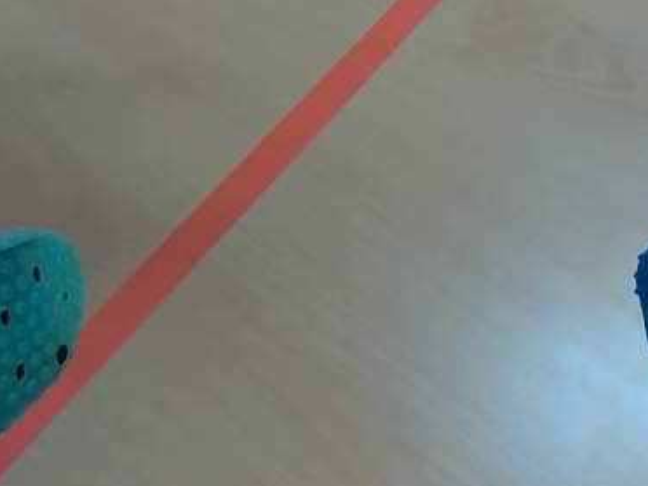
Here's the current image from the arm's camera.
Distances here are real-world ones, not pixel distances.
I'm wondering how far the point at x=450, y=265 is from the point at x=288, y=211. 84 millimetres
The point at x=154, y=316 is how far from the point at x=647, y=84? 289 millimetres
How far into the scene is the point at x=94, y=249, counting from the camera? 341 millimetres
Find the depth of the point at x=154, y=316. 324 millimetres
